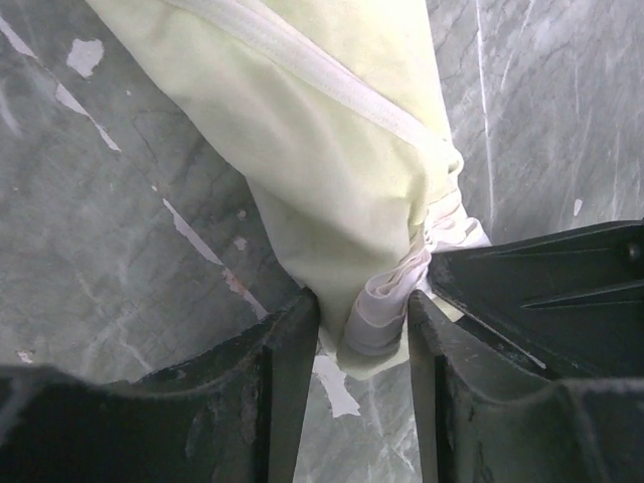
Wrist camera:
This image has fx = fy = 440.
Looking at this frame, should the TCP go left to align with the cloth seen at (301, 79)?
Yes.
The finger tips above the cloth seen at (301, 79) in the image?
No.
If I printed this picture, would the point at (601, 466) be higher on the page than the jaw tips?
No.
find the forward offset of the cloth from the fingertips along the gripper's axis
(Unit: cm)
3 centimeters.
